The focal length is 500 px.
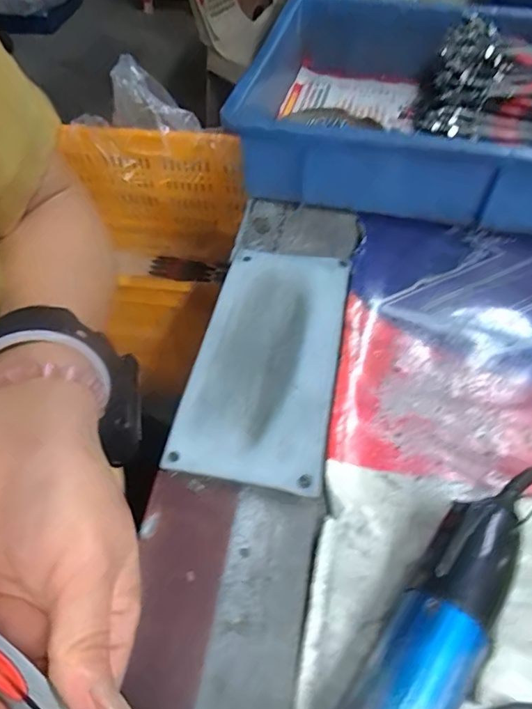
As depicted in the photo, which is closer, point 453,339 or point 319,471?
point 319,471

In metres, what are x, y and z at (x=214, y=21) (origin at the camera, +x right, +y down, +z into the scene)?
(-0.131, -0.850, 1.311)

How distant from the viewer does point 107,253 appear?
35.0cm

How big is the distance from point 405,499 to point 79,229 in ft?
0.886

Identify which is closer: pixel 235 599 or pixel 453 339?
pixel 235 599

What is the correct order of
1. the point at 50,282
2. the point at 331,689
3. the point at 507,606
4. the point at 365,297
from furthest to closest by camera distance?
the point at 365,297 → the point at 50,282 → the point at 507,606 → the point at 331,689

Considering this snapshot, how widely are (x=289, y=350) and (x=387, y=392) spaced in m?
0.072

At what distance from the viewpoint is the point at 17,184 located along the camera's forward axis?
0.943ft

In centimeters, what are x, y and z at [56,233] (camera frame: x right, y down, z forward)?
(-13.7, -7.9, 33.1)

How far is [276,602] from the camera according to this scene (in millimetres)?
253

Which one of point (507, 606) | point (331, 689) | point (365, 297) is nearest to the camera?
point (331, 689)

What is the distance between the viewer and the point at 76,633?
0.170 m

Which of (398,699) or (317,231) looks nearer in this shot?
(398,699)

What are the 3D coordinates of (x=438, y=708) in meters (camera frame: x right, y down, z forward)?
(0.069, 0.141, 0.193)

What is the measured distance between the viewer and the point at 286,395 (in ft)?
1.052

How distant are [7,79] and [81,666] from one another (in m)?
0.285

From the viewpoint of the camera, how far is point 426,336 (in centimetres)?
36.3

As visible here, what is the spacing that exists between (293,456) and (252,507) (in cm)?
3.8

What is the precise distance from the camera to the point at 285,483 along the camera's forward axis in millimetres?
285

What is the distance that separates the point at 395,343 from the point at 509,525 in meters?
0.146

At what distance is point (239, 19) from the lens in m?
1.369

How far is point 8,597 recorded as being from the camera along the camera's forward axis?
0.195 m

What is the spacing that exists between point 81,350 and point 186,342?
40.4cm
